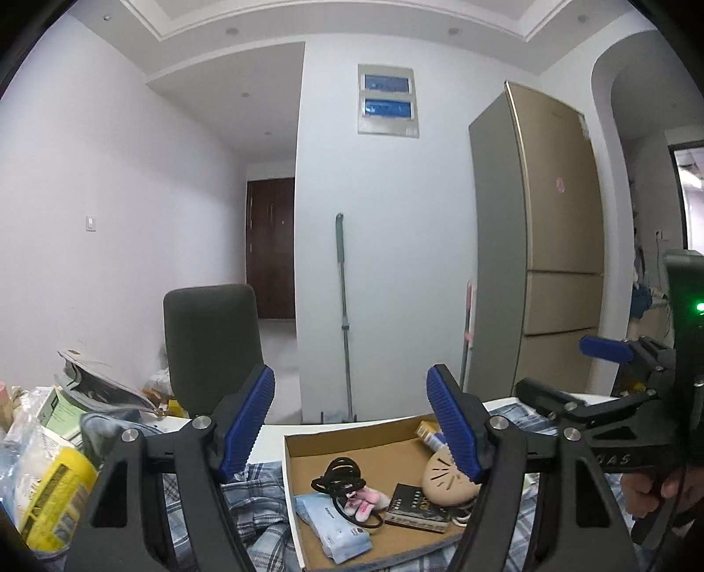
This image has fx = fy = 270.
Prompt: Need the camera-distance difference: the spot at 327,140 minus the spot at 475,409. Tell me briefly.
Response: by 1.14 m

Prompt: Find the distance between the spot at 378,155 and the camera. Tell me briefly.
Response: Maybe 1.25 m.

Prompt: Please determine how far apart the spot at 323,358 and the spot at 333,335 are. Tell me briefly.
Response: Approximately 0.14 m.

Prompt: What is the distance between the camera and the spot at 333,335? Tell me briefly.
Response: Depth: 1.37 m.

Prompt: What is the depth value of the spot at 375,492? Tell me briefly.
Response: Depth: 0.22 m.

Prompt: Work out how far the spot at 262,101 is from the camera's viewpoint. Tell me briefly.
Response: That's 1.92 m.

Prompt: Let me know the depth of the spot at 323,358. Tell me briefly.
Response: Roughly 1.39 m from the viewpoint.

